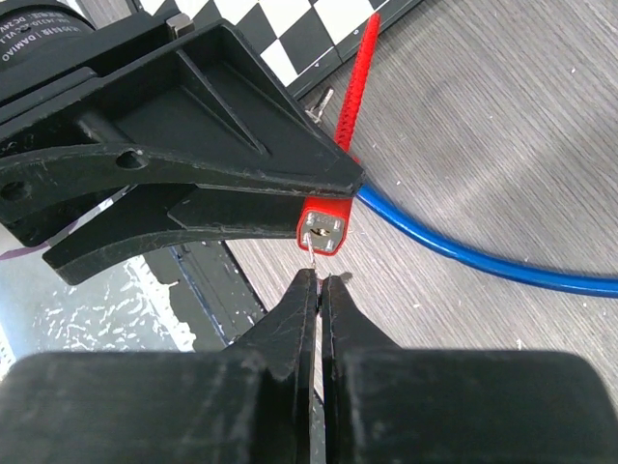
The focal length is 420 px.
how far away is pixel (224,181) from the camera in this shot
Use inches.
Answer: 5.8 inches
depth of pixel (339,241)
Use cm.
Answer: 17.0 centimeters
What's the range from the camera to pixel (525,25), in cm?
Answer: 25.8 centimeters
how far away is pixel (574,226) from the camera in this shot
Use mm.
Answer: 258 millimeters
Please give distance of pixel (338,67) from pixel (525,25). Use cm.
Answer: 12.7 centimeters
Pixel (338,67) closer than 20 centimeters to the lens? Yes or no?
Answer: no
